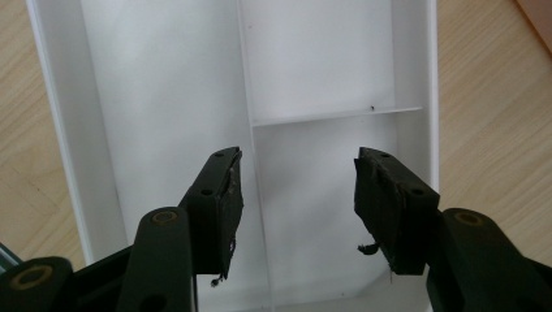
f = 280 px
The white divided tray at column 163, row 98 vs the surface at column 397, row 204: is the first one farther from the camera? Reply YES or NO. YES.
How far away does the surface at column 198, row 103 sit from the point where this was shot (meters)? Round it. The surface at column 198, row 103 lies at roughly 0.14 meters from the camera.
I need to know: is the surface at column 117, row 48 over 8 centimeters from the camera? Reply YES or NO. YES.
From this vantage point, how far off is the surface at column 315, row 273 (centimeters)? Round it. The surface at column 315, row 273 lies at roughly 16 centimeters from the camera.
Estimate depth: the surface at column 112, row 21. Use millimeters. The surface at column 112, row 21 is at a depth of 135 millimeters.
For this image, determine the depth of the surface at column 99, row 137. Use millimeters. The surface at column 99, row 137 appears at a camera distance of 142 millimeters.
